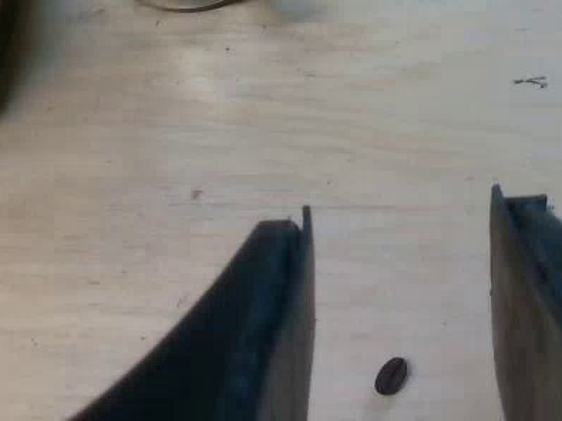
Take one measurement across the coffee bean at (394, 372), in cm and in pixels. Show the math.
Physical span: about 1.2 cm
Edges: (382, 394), (403, 358)
Span in the image = sqrt((403 - 382)^2 + (394 - 358)^2) = 42 px
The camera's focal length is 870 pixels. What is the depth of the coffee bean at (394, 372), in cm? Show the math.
Distance from the camera = focal length * physical span / span in the image = 870 * 1.2 / 42 = 24.9 cm
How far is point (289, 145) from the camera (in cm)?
31.8
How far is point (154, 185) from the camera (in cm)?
31.1
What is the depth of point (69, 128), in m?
0.325
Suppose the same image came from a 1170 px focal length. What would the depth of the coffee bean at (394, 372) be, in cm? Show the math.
Distance from the camera = focal length * physical span / span in the image = 1170 * 1.2 / 42 = 33.4 cm
